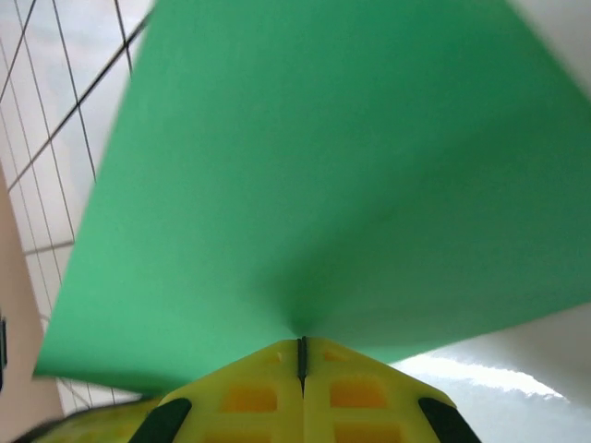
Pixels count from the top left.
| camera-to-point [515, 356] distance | 9.0 cm |
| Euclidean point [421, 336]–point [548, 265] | 4.3 cm |
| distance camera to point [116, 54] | 21.2 cm |
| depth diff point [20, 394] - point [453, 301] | 47.5 cm |
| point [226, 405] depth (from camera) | 6.8 cm |
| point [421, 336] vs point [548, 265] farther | Point [421, 336] |
